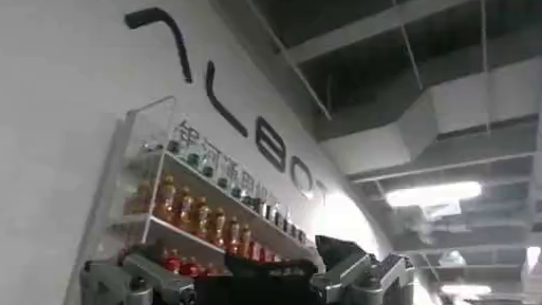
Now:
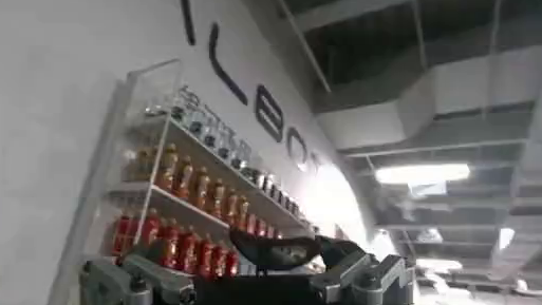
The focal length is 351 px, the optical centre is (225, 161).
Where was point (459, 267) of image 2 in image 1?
[488, 292]
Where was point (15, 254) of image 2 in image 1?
[19, 291]
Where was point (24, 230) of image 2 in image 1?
[29, 267]
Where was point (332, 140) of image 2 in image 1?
[338, 167]
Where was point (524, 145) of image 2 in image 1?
[533, 158]
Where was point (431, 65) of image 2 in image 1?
[427, 87]
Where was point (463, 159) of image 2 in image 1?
[473, 177]
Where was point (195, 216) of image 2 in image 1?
[198, 247]
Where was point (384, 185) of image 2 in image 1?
[396, 208]
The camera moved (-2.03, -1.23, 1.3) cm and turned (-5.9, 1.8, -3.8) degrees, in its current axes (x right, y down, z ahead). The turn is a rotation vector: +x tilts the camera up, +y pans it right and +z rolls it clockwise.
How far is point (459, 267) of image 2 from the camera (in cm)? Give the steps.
Match in image 1: (488, 292)
Lens distortion: small
With the camera's turn undone = (488, 292) rotated by (5.9, -1.8, 3.8) degrees = (455, 265)
Parallax in x = 455 − 459 = -4 px, too small to triangulate
Depth by eye ≈ 222.4 cm
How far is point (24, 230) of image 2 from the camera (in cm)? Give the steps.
Match in image 1: (29, 267)
Lens distortion: small
With the camera's turn undone = (29, 267) rotated by (5.9, -1.8, 3.8) degrees = (14, 217)
Parallax in y = 217 − 230 = -13 px
Pixels from centre = 217 − 161 = 56 px
Depth = (focal length × move down − pixels from centre × move ahead) / parallax = (351 × (-1.23) − 56 × 1.3) / (-13) = (-431.73 − 72.8) / (-13) = -504.53 / (-13) = 38.8 cm
